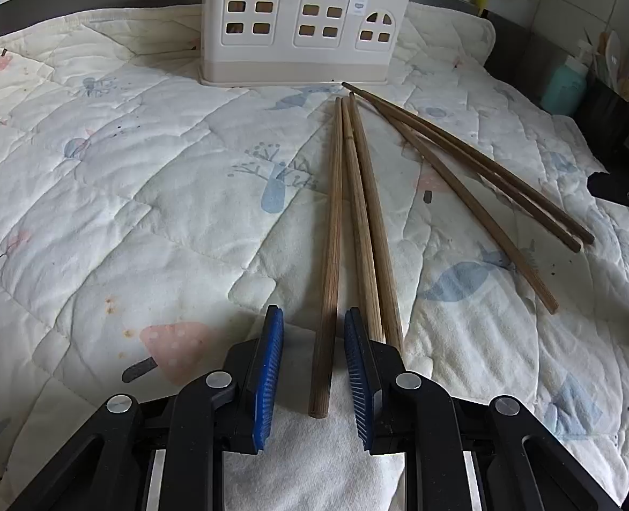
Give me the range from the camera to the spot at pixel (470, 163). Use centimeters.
22.4 cm.

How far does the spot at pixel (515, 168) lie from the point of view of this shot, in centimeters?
24.5 cm.

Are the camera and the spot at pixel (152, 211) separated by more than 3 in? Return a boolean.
True

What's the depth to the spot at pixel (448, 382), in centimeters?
12.2 cm.

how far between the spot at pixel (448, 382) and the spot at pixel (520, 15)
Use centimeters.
69.3 cm.

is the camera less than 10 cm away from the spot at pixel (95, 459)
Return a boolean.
True

